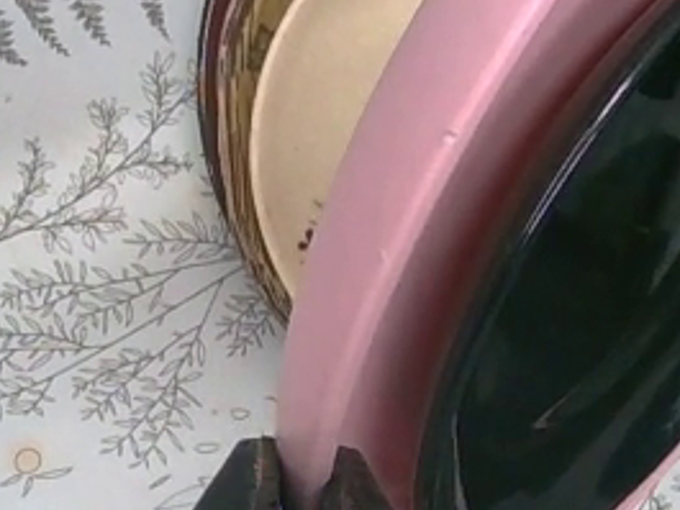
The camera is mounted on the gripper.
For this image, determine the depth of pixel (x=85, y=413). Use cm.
About 32 centimetres
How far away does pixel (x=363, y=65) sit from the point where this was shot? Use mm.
About 285 millimetres
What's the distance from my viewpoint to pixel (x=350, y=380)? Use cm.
About 12 centimetres
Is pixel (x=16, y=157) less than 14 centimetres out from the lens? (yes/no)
No
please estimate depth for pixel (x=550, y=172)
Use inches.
About 6 inches
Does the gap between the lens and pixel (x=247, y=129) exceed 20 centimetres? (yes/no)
Yes
